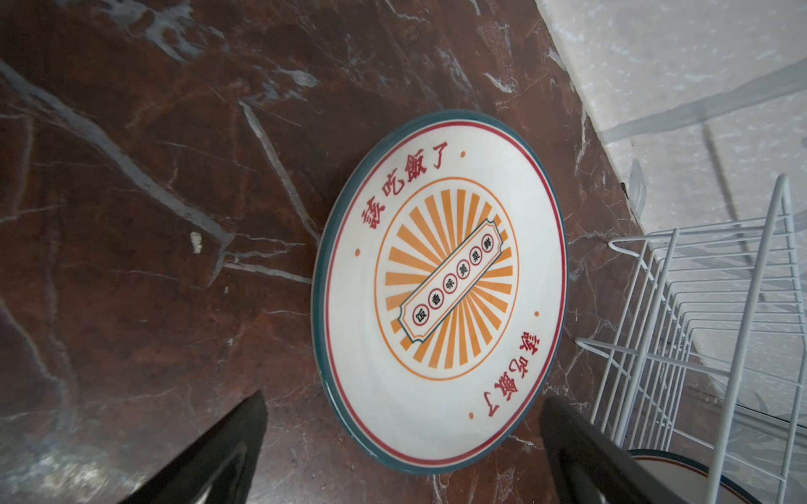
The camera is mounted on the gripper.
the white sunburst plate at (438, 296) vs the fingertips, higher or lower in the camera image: Higher
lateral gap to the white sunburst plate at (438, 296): Right by 2.3 centimeters
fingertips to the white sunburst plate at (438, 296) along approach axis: 8.8 centimeters
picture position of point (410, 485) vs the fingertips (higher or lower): Lower
